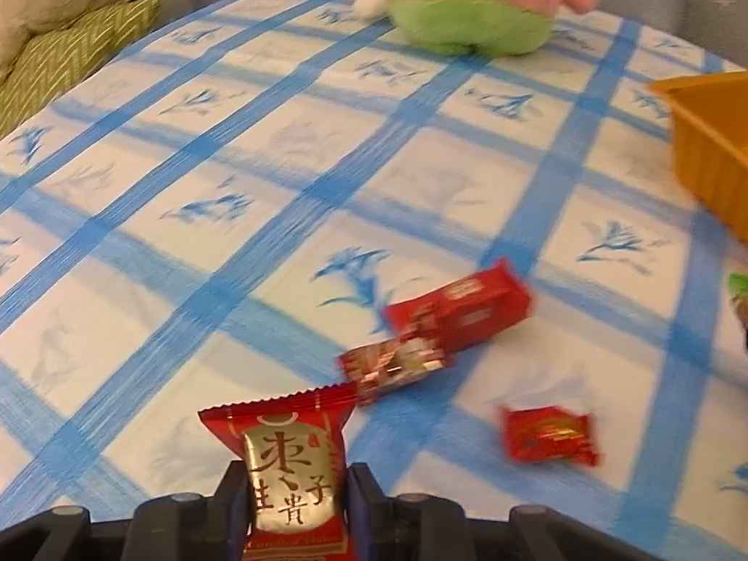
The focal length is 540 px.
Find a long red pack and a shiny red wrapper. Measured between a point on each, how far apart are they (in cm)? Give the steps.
Long red pack: at (459, 310), depth ≈ 23.1 cm
Shiny red wrapper: at (396, 369), depth ≈ 22.8 cm
Offset in the image plane ≈ 3.9 cm
Depth offset = 23.1 - 22.8 = 0.3 cm
Distance = √(offset in the image plane² + depth offset²) = √(3.9² + 0.3²) = 3.9 cm
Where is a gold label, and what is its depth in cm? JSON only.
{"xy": [291, 456], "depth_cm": 14.6}
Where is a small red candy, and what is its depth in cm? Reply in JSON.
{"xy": [549, 434], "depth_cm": 19.7}
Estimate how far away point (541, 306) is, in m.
0.260
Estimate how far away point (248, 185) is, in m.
0.346
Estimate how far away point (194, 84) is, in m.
0.451
